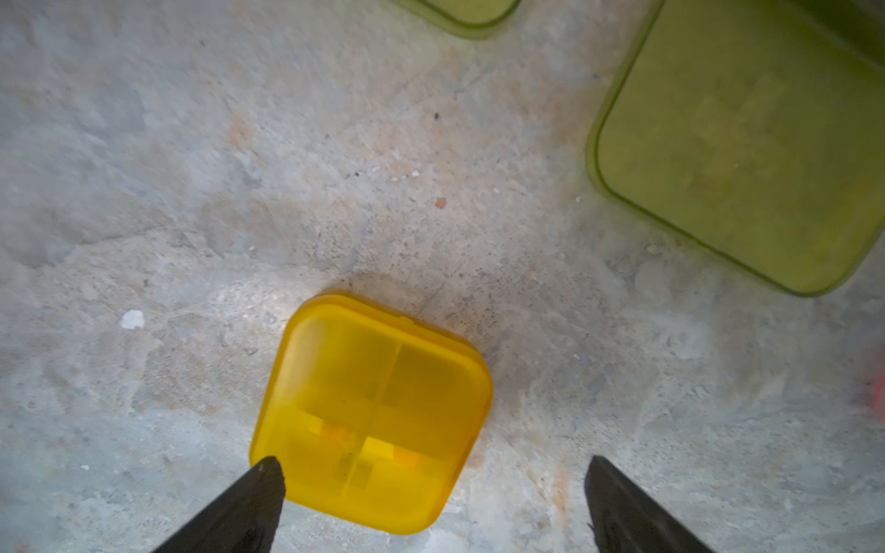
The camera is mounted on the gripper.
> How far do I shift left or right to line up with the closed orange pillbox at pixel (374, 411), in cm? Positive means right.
-1.9
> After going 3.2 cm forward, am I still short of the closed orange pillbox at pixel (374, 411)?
No.
